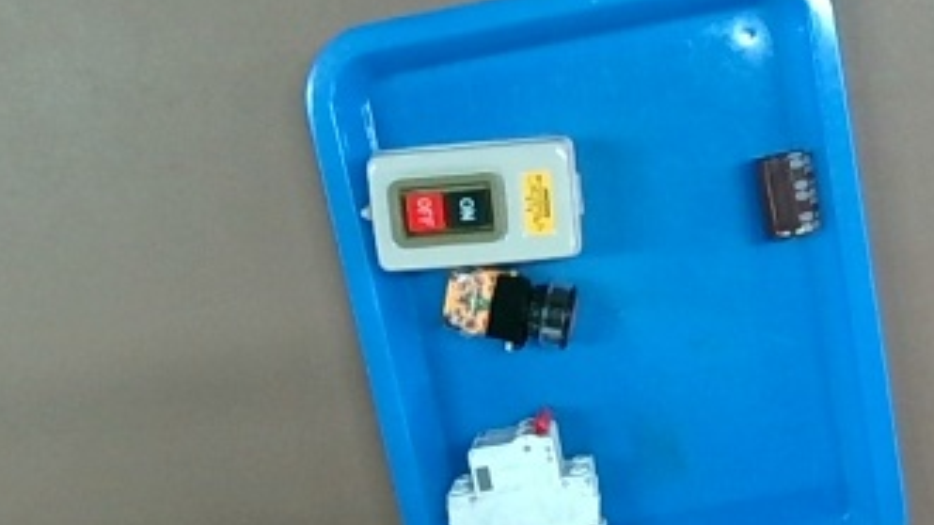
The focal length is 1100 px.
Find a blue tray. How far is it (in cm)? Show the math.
Pixel: (720, 373)
Edges: (362, 346), (867, 254)
Size in pixels = sqrt((867 - 362)^2 + (346 - 254)^2) = 513 px
Real size ≈ 26.1 cm
Distance from the camera = focal length * real size / size in pixels = 1100 * 26.1 / 513 = 56.0 cm
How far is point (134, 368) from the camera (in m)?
0.596
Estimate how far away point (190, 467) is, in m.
0.607
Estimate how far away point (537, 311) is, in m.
0.561
